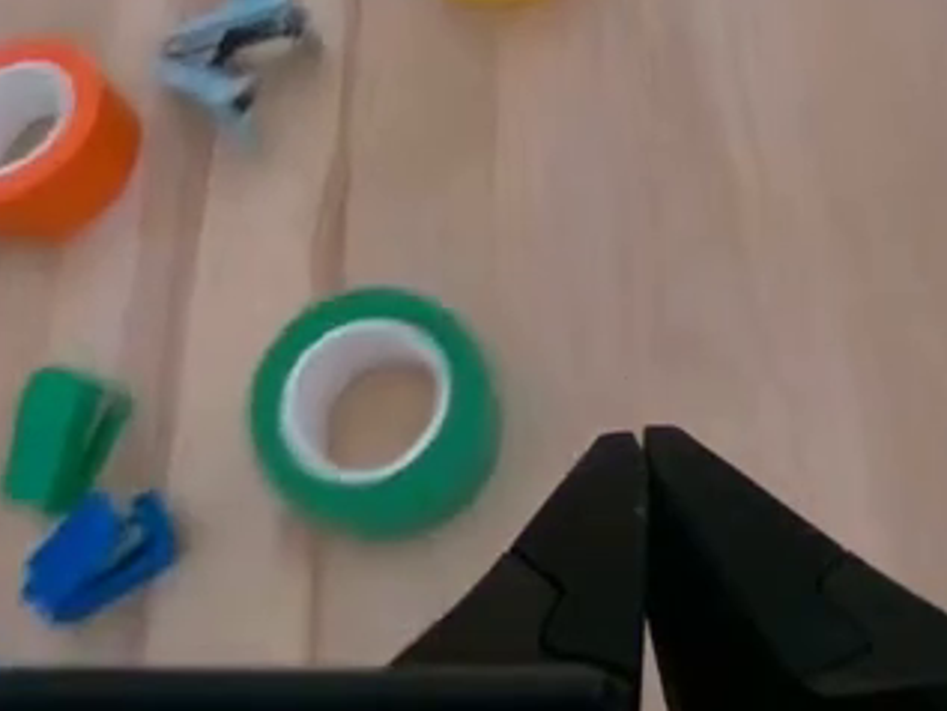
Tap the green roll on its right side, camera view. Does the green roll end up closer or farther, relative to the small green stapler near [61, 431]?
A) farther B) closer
B
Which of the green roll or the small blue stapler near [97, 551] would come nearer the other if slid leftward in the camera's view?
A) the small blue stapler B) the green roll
B
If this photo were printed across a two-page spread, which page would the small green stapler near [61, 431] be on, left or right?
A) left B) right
A
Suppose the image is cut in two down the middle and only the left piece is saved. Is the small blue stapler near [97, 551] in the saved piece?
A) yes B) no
A
